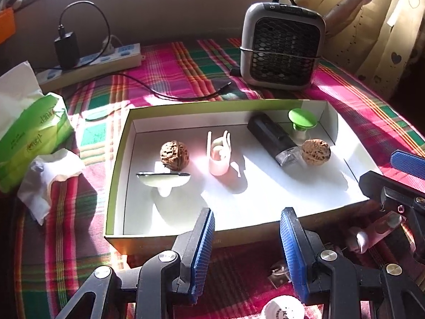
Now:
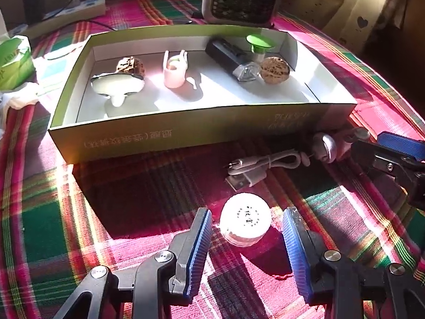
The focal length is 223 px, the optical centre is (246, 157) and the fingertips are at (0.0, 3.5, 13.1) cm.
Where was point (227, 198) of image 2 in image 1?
[268, 293]
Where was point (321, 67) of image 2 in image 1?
[360, 147]
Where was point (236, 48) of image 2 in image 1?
[279, 127]
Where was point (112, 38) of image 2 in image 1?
[152, 113]
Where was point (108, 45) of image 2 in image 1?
[148, 119]
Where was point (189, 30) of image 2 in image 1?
[231, 105]
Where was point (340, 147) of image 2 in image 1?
[372, 238]
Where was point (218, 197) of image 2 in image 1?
[261, 291]
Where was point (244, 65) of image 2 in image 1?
[287, 151]
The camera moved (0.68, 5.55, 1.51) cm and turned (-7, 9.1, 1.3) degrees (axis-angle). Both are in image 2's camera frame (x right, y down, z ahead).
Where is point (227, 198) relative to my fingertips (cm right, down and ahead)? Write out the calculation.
In image 1: (268, 293)
Lens distortion: too large to triangulate
Estimated depth ≈ 13.9 cm
Right of the camera = (x − centre x) × depth / focal length = (227 − 246) × 13.9 / 223 = -1.2 cm
Down from the camera = (y − centre y) × depth / focal length = (198 − 157) × 13.9 / 223 = 2.6 cm
From the fingertips = (right, down, depth) − fingertips = (-1.2, 2.6, 13.9) − (0.0, 3.5, 13.1) = (-1.2, -0.9, 0.8) cm
Would the fingertips close on that exact spot? maybe
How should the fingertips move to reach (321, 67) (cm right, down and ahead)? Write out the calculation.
In image 1: (360, 147)
Lens distortion: too large to triangulate
Estimated depth ≈ 21.4 cm
Right of the camera ≈ 8.0 cm
Down from the camera ≈ -9.5 cm
From the fingertips = (right, down, depth) − fingertips = (8.0, -9.5, 21.4) − (0.0, 3.5, 13.1) = (8.0, -13.0, 8.3) cm
Would the fingertips close on that exact spot? no
